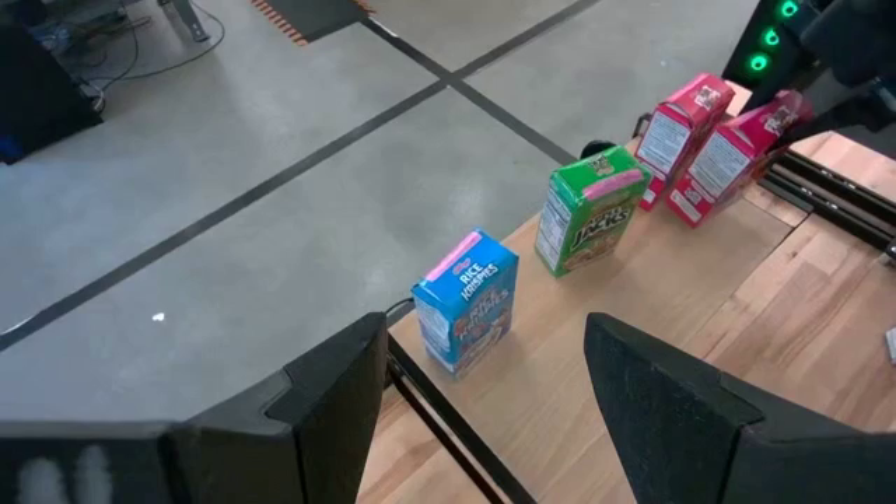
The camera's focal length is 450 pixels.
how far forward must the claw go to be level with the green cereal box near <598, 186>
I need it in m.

0.267

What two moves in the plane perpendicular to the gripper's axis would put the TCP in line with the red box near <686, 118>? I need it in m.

right by 0.200; up by 0.033

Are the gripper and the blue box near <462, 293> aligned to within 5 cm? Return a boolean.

false

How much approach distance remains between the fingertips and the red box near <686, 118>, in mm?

325

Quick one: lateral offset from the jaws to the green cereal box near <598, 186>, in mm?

right by 108

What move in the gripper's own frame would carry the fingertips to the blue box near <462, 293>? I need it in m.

left by 0.003; down by 0.076; forward by 0.190

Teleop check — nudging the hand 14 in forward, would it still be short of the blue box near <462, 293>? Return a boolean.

false

